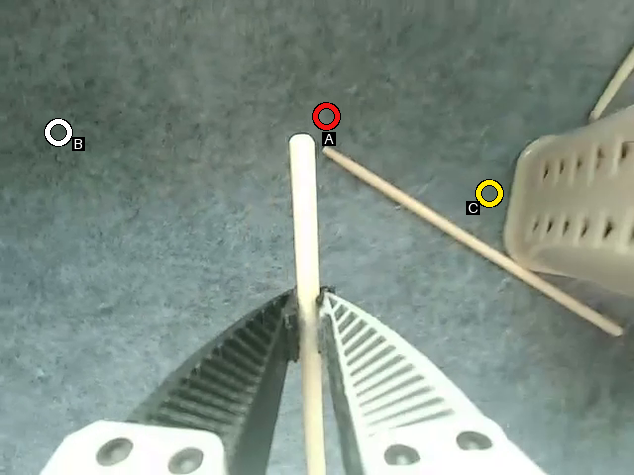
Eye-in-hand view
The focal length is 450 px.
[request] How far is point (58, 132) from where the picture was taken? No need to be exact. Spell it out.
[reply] twenty-seven centimetres
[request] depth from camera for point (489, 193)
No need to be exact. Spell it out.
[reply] twenty-five centimetres
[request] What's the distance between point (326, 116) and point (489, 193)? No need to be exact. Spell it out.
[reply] ten centimetres
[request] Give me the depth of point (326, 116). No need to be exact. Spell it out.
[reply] twenty-six centimetres
